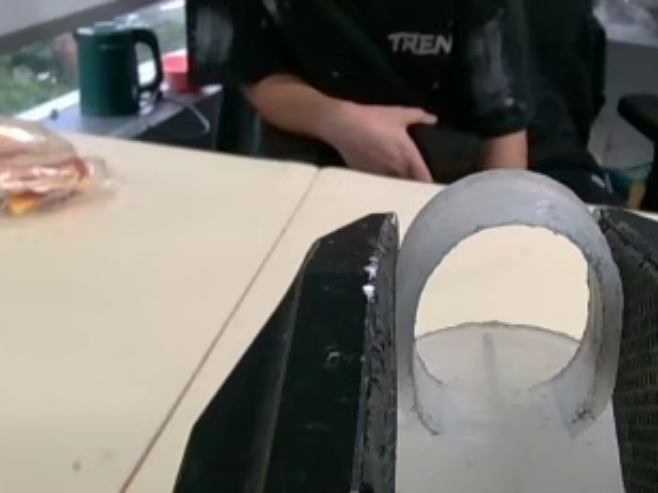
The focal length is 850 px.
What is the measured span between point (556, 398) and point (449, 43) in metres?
0.943

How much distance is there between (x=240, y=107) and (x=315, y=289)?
1105 mm

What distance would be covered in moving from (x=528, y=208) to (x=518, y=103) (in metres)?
0.966

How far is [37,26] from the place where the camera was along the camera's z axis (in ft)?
3.947

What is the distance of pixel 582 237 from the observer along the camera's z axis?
102 mm

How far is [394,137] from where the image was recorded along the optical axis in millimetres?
991

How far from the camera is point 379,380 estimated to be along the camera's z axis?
75mm

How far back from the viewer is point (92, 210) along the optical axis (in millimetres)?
614

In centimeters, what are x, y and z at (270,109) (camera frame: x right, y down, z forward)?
(-7.4, -17.6, 108.2)

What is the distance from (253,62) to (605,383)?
1017mm

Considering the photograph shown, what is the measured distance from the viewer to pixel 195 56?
3.589ft

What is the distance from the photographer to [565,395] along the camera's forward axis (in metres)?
0.112

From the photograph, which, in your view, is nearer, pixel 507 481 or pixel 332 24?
pixel 507 481

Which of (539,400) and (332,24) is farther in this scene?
(332,24)

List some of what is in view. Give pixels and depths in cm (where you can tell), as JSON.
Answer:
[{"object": "black shirt", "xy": [370, 18], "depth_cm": 100.9}, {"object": "plunger", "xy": [505, 336]}]

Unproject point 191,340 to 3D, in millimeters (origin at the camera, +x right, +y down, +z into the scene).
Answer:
(-76, 52, 488)

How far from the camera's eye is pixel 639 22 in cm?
142.4
